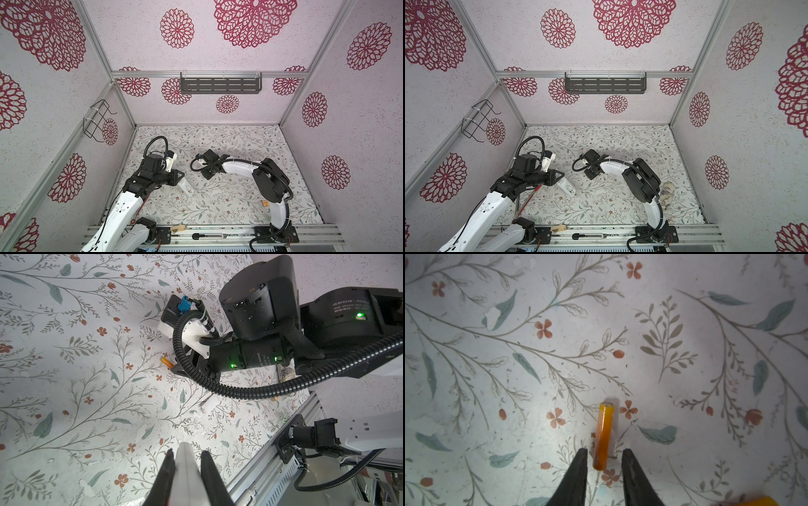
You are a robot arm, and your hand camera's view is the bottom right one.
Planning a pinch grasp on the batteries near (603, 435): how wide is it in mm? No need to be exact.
around 11 mm
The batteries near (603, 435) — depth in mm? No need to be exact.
around 96 mm
